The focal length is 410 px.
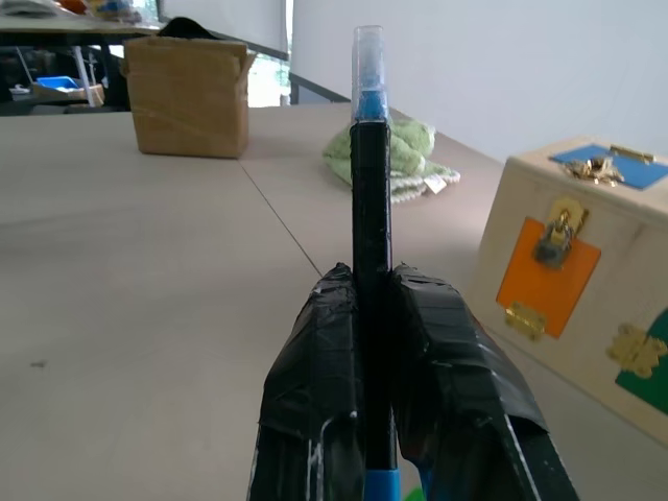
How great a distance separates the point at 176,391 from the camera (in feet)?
0.793

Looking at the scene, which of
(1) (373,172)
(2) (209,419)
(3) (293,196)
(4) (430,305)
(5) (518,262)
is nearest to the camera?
(4) (430,305)

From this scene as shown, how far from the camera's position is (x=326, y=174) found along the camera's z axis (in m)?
0.548

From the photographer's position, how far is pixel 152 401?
0.770ft

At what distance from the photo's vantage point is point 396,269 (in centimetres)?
9.0

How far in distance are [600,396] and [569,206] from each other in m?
0.123

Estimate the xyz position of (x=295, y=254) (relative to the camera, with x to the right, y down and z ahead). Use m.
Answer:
(-0.031, 0.002, 0.379)

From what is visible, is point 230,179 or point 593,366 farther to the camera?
point 230,179

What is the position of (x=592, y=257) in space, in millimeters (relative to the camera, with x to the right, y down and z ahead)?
(152, 3, 238)

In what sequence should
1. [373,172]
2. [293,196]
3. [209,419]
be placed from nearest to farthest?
[373,172]
[209,419]
[293,196]

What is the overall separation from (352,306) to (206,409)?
0.632 ft

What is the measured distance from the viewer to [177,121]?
1.756ft

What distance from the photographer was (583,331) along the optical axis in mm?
254

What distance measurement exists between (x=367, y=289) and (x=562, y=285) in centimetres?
21.8

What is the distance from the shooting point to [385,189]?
0.299ft

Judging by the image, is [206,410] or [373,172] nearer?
[373,172]

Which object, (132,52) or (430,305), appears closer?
(430,305)

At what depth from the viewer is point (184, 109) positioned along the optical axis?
20.68 inches

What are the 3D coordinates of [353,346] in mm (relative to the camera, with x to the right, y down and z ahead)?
(4, 14, 63)

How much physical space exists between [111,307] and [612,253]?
326 millimetres

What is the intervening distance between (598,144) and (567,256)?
0.363 feet

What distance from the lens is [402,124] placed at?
530mm
